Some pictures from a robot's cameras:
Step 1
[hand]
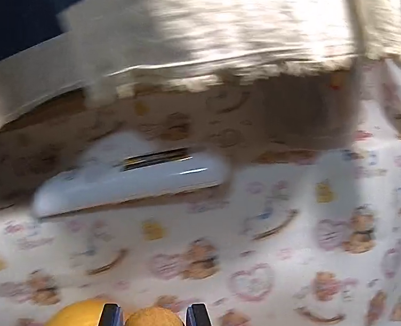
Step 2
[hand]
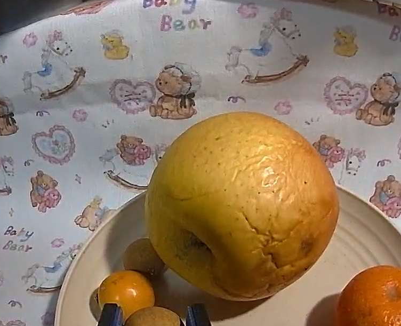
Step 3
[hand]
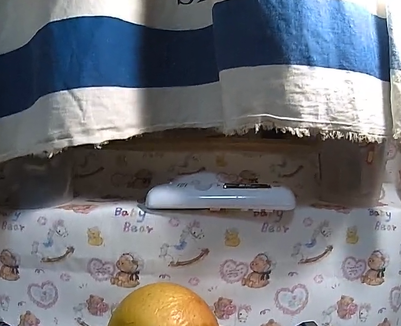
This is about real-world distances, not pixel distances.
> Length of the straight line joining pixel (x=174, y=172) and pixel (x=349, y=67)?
About 10.0 in apart.
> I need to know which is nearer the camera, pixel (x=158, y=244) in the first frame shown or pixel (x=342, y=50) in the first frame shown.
pixel (x=342, y=50) in the first frame shown
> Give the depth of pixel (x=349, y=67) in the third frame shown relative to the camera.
Looks like 9.6 in.
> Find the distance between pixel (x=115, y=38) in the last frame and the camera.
Around 10.4 in.
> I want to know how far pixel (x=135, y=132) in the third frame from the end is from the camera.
Somewhere near 12.4 in.
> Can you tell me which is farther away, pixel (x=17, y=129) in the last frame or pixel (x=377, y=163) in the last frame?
That's pixel (x=377, y=163) in the last frame.
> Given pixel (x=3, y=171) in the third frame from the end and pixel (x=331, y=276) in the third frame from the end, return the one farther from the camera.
Pixel (x=3, y=171) in the third frame from the end is more distant.
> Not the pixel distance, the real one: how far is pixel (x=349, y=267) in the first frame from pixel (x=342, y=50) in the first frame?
I'd say 6.5 in.
